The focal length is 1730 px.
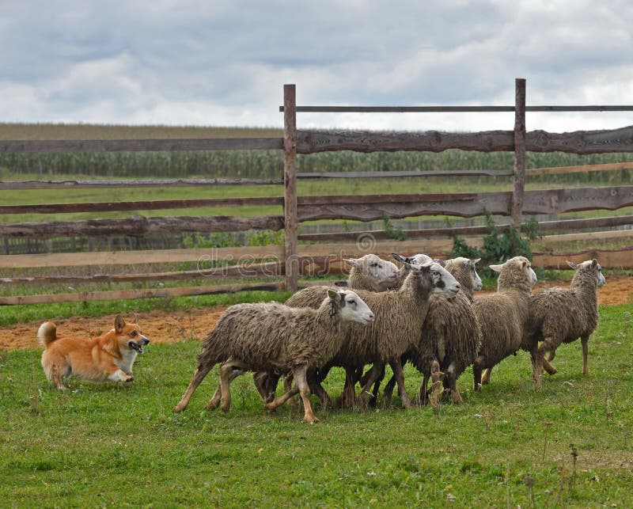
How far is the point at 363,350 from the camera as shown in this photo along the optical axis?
61.4 feet

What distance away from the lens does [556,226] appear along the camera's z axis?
3662 centimetres

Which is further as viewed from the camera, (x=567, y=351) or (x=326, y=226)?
(x=326, y=226)

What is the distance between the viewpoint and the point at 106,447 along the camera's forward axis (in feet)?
50.5

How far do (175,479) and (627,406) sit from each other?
215 inches

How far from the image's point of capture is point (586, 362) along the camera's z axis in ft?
70.5

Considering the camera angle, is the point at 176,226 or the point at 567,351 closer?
the point at 567,351

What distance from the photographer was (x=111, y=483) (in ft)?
45.2

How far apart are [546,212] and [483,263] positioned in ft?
6.61

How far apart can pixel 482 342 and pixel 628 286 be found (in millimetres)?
14466

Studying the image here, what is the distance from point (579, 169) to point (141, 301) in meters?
10.6

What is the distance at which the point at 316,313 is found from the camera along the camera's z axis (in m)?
18.3

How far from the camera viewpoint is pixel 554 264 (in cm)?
3584

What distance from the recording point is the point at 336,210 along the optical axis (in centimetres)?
3319

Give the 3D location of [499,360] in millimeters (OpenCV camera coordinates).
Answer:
(2152, 1246, 20297)

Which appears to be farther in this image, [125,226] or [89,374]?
[125,226]

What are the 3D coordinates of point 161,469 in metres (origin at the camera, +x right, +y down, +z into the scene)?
(-1.29, 1.78, 14.30)

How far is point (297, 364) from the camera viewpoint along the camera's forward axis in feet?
58.0

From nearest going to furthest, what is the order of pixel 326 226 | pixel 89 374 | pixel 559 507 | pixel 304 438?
pixel 559 507
pixel 304 438
pixel 89 374
pixel 326 226

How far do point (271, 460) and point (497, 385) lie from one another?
6762 mm

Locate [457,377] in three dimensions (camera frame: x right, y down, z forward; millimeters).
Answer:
(1587, 1387, 19406)

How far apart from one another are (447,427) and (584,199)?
841 inches

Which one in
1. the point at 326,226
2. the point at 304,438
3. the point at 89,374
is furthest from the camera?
the point at 326,226
